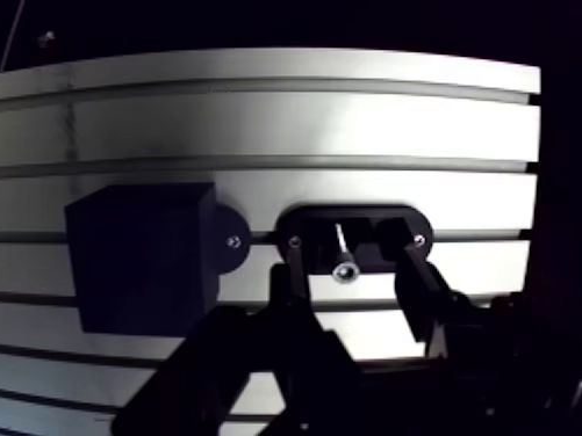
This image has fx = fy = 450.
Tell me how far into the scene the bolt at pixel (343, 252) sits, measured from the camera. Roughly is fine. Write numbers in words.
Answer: Twenty-six centimetres
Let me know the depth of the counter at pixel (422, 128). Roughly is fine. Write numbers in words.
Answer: Twenty-eight centimetres
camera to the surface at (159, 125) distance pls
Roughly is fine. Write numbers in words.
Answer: Twenty-eight centimetres
